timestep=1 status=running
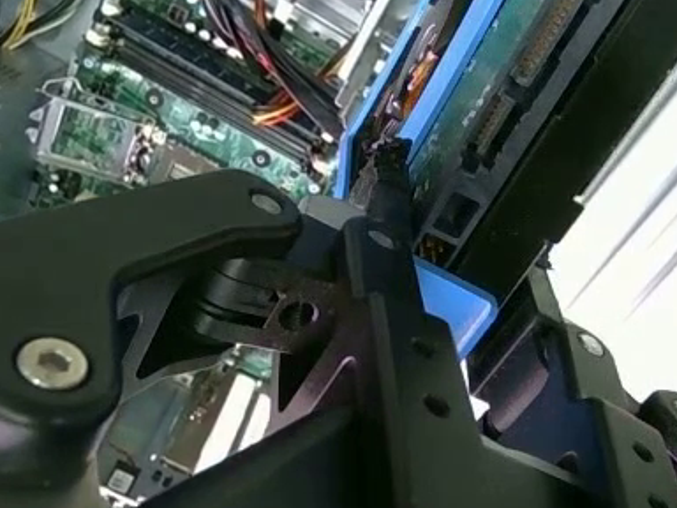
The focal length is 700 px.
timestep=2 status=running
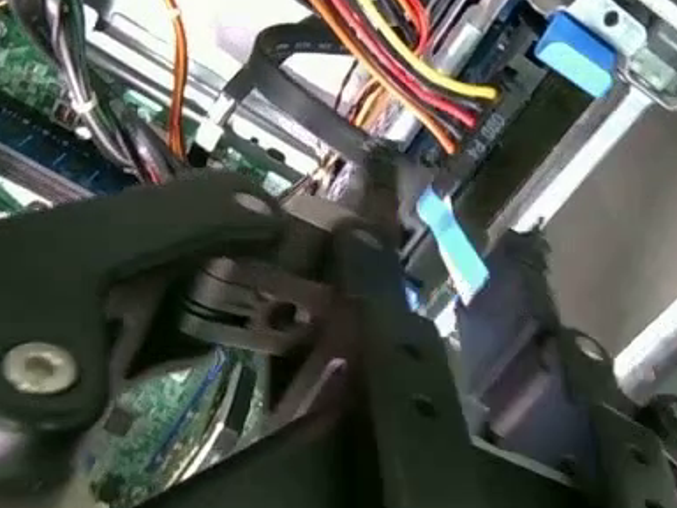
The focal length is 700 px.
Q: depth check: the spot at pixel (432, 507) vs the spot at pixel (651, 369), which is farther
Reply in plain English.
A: the spot at pixel (651, 369)
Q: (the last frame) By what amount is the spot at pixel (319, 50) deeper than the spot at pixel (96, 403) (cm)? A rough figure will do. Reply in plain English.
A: Looks like 11 centimetres.
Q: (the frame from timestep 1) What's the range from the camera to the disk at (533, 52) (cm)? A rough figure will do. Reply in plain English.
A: The disk at (533, 52) sits about 12 centimetres away.
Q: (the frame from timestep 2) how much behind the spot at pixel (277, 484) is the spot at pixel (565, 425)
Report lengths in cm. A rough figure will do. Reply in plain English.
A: About 3 centimetres.
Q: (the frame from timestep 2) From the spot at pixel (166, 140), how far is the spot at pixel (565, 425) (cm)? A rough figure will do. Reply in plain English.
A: Close to 21 centimetres.
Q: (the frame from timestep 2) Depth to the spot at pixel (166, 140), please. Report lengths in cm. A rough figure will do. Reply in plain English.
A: About 27 centimetres.
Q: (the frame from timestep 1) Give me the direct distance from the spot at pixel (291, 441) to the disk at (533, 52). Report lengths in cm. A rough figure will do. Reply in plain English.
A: Approximately 8 centimetres.
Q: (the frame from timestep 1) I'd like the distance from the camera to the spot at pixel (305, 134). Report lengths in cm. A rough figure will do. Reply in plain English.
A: 43 centimetres or so.
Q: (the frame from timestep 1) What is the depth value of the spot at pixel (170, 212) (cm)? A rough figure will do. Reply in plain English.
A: Roughly 10 centimetres.
